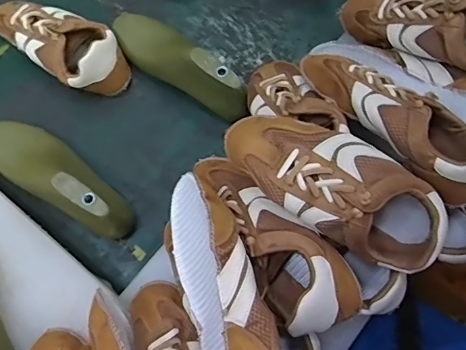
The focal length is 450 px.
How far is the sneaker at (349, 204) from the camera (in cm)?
46.8
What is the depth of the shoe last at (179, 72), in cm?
62.9
